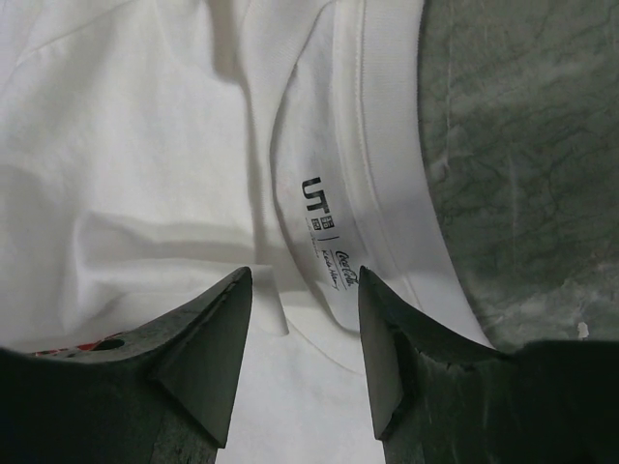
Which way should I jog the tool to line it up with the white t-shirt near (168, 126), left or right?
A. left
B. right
A. left

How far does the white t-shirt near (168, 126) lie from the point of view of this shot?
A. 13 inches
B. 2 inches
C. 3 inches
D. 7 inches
D. 7 inches

